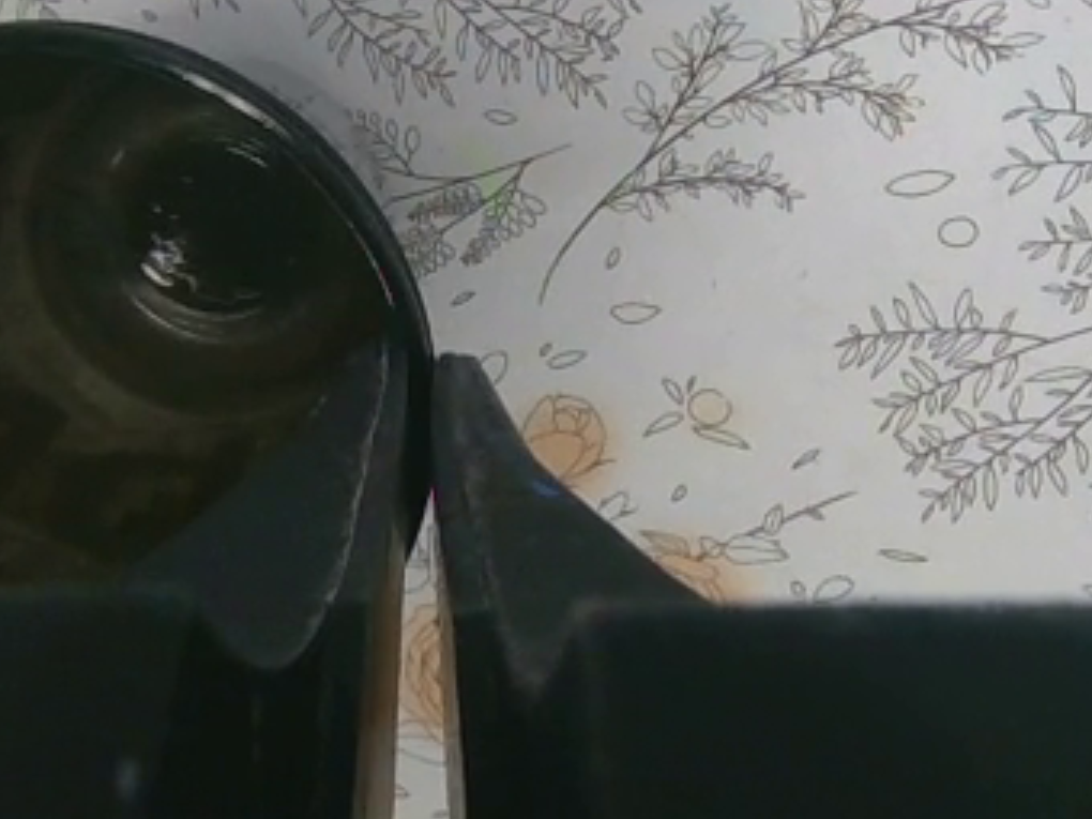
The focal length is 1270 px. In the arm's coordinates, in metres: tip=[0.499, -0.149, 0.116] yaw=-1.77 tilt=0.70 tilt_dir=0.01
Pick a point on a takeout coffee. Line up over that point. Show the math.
Takeout coffee: pixel (8, 316)
Where the gripper would land: (512, 228)
Offset right in the picture ~ -0.072 m
Offset up in the picture ~ -0.005 m
Picture right, in the arm's axes = (cos(yaw), sin(yaw)) = (cos(-1.77), sin(-1.77)) = (-0.198, -0.980)
Picture up, in the arm's axes = (-sin(yaw), cos(yaw)) = (0.980, -0.198)
Move = offset right * picture right + offset up * picture up = -0.072 * (-0.198, -0.980) + (-0.005) * (0.980, -0.198) = (0.009, 0.072) m
New position = tip + move = (0.499, -0.149) + (0.009, 0.072) = (0.508, -0.077) m
Length of the move = sqrt(0.009**2 + 0.072**2) = 0.073 m
Lined up already (within 0.02 m)? 0.073 >= 0.02, so no
